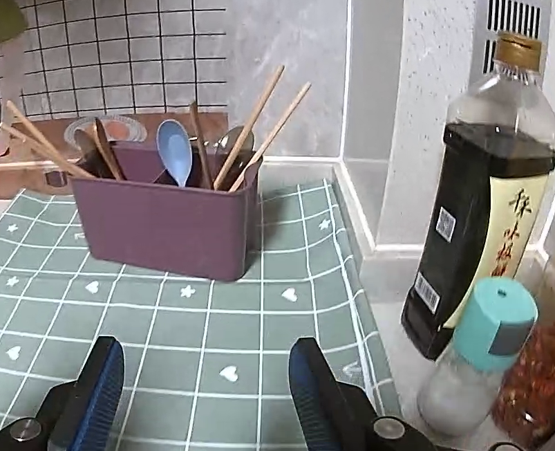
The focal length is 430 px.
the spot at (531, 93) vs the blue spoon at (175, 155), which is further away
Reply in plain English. My answer is the blue spoon at (175, 155).
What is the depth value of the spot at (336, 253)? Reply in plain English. Somewhere near 43.9 centimeters.
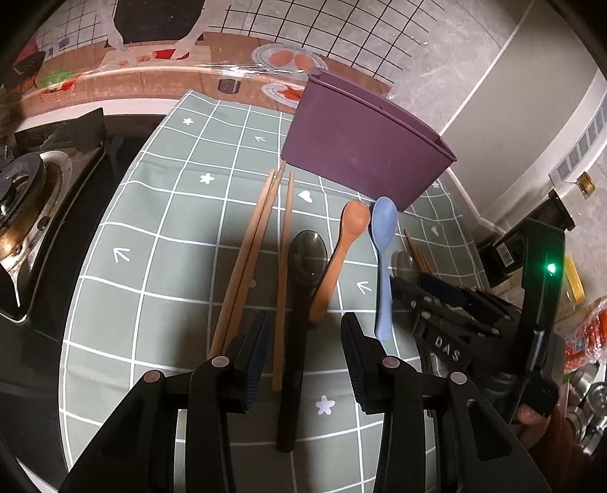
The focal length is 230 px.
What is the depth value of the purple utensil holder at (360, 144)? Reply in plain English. Somewhere near 22.1 centimeters.
